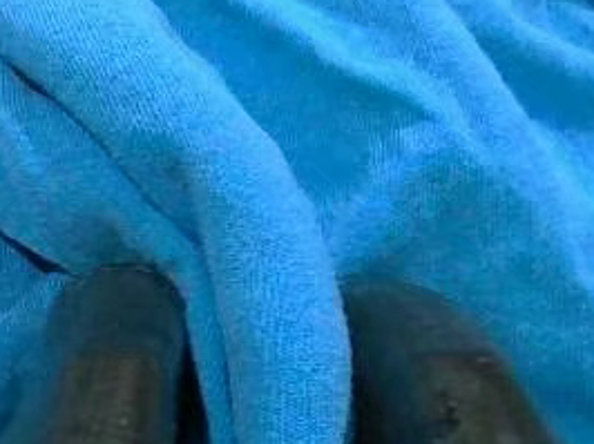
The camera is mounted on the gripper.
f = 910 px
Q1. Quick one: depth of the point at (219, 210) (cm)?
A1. 8.6 cm

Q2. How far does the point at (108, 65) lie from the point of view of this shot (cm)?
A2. 9.7 cm

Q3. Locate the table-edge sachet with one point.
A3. No table-edge sachet in view, so I can't say.

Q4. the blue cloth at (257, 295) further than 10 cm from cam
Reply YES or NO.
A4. NO

